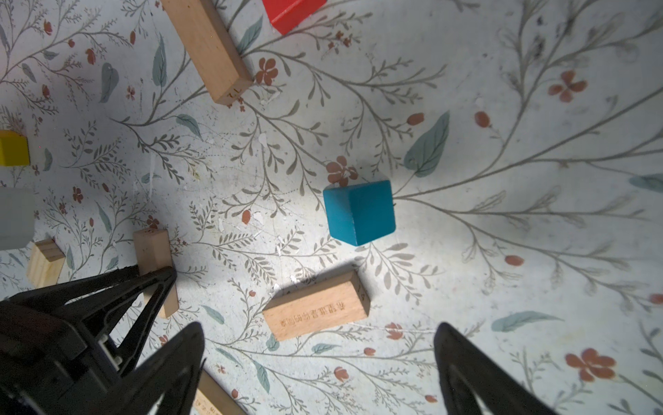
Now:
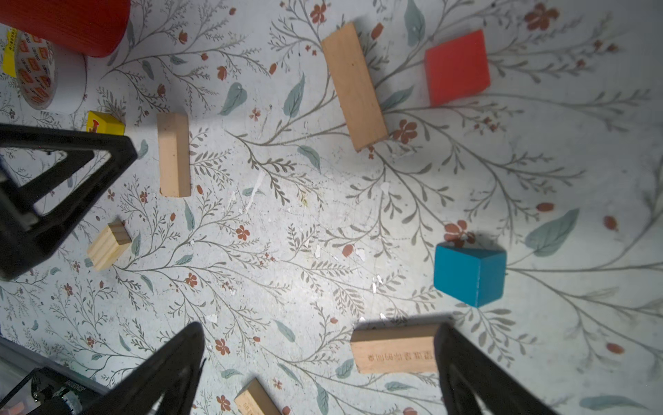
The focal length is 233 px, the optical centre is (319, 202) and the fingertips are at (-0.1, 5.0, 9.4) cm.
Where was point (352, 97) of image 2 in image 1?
[197, 44]
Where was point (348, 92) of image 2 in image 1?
[193, 39]
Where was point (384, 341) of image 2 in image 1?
[291, 303]
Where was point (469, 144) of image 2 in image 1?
[328, 68]
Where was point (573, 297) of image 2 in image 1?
[462, 214]
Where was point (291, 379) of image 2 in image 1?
[231, 361]
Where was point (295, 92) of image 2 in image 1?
[159, 57]
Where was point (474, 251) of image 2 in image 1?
[359, 187]
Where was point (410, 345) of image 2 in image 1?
[313, 302]
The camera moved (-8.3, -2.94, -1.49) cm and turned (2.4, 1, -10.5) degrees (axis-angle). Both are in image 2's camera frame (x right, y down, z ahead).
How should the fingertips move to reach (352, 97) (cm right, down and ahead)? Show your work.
Match in image 1: (197, 44)
Lens distortion: small
Corrected for the turn = (197, 44) rotated by (-2.4, -1, 10.5) degrees = (225, 37)
Shift in x = 225 − 352 = -127 px
Pixels from centre = 225 − 319 = -94 px
Depth = (focal length × move right − pixels from centre × move ahead) / shift = (233 × (-8.3) − (-94) × (-1.49)) / (-127) = (-1933.9 − 140.06) / (-127) = -2073.96 / (-127) = 16.3 cm
Right of the camera ≈ 2.3 cm
Down from the camera ≈ -6.9 cm
From the fingertips = (right, down, depth) − fingertips = (2.3, -6.9, 16.3) − (-0.1, 5.0, 9.4) = (2.4, -11.9, 6.9) cm
Between the fingers? no
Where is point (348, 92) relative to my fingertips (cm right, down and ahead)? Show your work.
Match in image 1: (193, 39)
Lens distortion: small
Corrected for the turn = (193, 39) rotated by (-2.4, -1, 10.5) degrees = (222, 32)
Shift in x = 222 − 348 = -126 px
Pixels from centre = 222 − 319 = -97 px
Depth = (focal length × move right − pixels from centre × move ahead) / shift = (233 × (-8.3) − (-97) × (-1.49)) / (-126) = (-1933.9 − 144.53) / (-126) = -2078.43 / (-126) = 16.5 cm
Right of the camera ≈ 2.1 cm
Down from the camera ≈ -7.3 cm
From the fingertips = (right, down, depth) − fingertips = (2.1, -7.3, 16.5) − (-0.1, 5.0, 9.4) = (2.2, -12.3, 7.1) cm
Between the fingers? no
